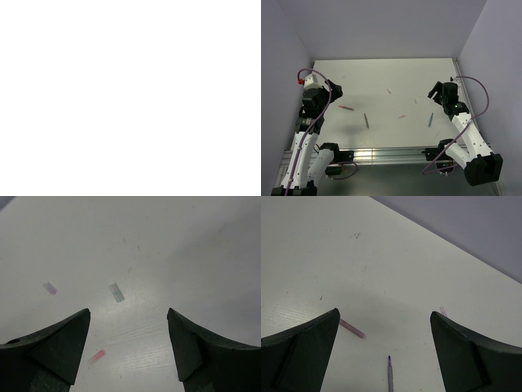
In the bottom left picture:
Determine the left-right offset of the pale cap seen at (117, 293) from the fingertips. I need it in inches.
Left by 1.2 in.
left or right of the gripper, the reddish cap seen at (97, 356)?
Left.
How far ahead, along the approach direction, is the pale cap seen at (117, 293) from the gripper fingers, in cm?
About 13.7 cm.
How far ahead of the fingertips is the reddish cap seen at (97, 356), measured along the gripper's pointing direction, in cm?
About 3.8 cm.
